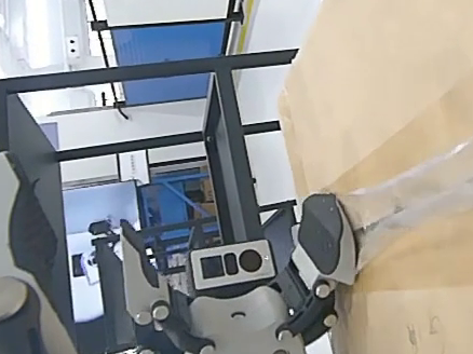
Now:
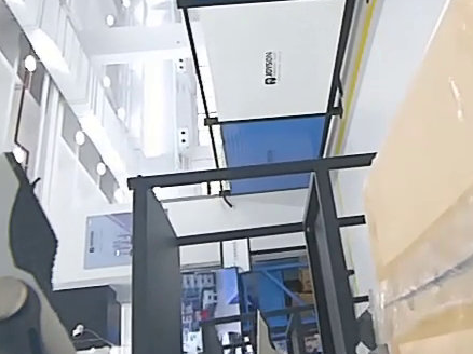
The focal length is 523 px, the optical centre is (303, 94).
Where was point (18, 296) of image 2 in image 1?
on the gripper
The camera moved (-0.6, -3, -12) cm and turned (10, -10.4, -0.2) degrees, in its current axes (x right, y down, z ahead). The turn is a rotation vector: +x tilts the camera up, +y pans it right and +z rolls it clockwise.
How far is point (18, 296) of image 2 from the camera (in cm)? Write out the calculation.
Match in image 1: it moves with the camera, so can't triangulate
Depth by eye ≈ 7.8 cm
